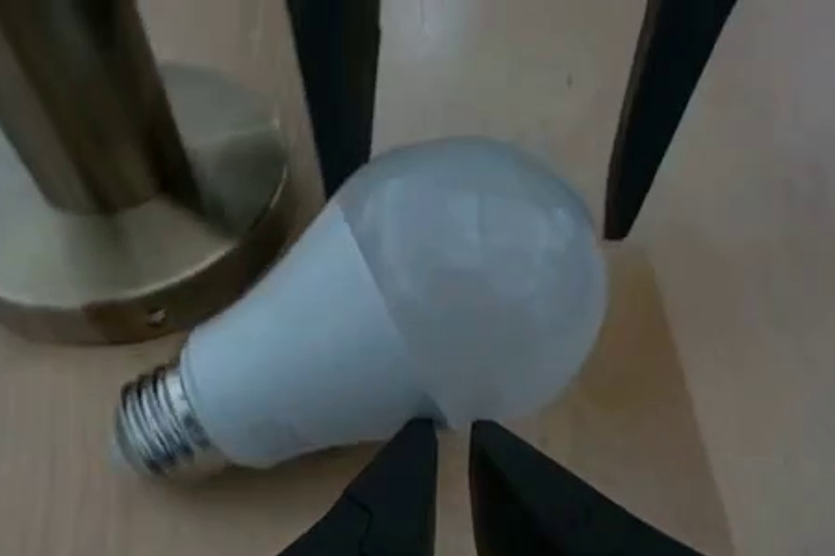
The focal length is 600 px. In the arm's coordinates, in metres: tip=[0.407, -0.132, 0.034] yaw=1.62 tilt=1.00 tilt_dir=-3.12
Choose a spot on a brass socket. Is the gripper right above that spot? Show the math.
Brass socket: pixel (110, 176)
Where the gripper would land: (430, 510)
Offset right in the image ≈ -0.082 m
Offset up in the image ≈ 0.074 m
Image right, in the arm's axes = (cos(yaw), sin(yaw)) = (cos(1.62), sin(1.62)) = (-0.049, 0.999)
Image up, in the arm's axes = (-sin(yaw), cos(yaw)) = (-0.999, -0.049)
Move = offset right * image right + offset up * image up = -0.082 * (-0.049, 0.999) + 0.074 * (-0.999, -0.049) = (-0.070, -0.086) m
Goal = tip + move = (0.407, -0.132) + (-0.070, -0.086) = (0.337, -0.218) m
Distance to move = sqrt((-0.070)^2 + (-0.086)^2) = 0.111 m
Lined up (within 0.02 m)? 0.111 >= 0.02, so no
